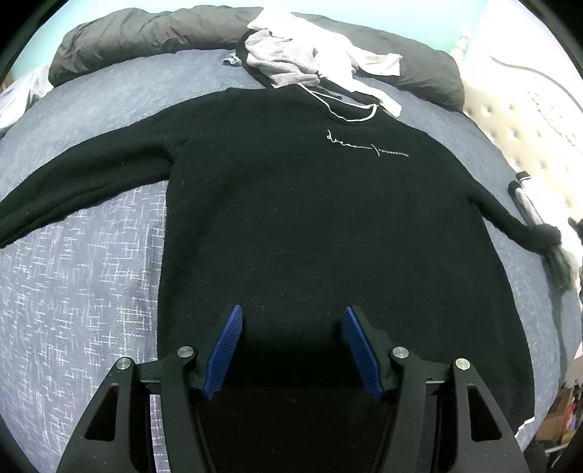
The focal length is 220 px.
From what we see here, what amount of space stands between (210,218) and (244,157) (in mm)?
69

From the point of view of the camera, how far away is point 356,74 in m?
0.612

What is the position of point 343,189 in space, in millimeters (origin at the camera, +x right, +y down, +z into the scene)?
(49, -55, 204)

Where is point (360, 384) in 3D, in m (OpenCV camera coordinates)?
(0.045, 0.089, 0.122)

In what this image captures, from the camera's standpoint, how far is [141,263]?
13.4cm

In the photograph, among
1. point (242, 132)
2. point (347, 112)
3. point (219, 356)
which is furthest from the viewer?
point (347, 112)

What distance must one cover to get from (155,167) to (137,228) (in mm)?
62

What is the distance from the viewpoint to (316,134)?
241mm

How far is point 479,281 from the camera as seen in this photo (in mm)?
199

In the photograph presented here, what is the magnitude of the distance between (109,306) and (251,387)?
110 mm

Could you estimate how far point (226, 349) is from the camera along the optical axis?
0.090 metres

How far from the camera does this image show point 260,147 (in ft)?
0.648

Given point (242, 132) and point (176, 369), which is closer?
point (176, 369)

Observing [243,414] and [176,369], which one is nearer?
[176,369]

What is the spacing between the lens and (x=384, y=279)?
6.52 inches

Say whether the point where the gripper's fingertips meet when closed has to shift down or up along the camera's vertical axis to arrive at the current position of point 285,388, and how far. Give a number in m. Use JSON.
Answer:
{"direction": "down", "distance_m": 0.049}

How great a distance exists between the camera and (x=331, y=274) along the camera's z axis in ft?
0.520

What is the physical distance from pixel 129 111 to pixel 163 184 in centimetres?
22.3

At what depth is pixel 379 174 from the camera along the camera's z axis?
234 millimetres

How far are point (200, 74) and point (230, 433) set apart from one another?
0.571 metres

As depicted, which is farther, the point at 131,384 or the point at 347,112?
the point at 347,112

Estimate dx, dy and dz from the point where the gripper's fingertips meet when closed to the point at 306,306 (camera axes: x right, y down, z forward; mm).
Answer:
(10, 3, 12)

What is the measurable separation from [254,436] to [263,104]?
1.102ft

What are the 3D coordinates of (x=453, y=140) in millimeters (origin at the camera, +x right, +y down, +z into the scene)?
(498, -330, 498)

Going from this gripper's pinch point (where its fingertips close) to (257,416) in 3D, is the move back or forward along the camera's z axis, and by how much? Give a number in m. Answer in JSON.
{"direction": "back", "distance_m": 0.028}

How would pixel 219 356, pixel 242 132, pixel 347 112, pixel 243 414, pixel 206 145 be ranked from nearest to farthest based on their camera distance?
pixel 219 356 → pixel 243 414 → pixel 206 145 → pixel 242 132 → pixel 347 112

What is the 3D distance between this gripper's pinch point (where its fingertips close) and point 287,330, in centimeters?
1.7
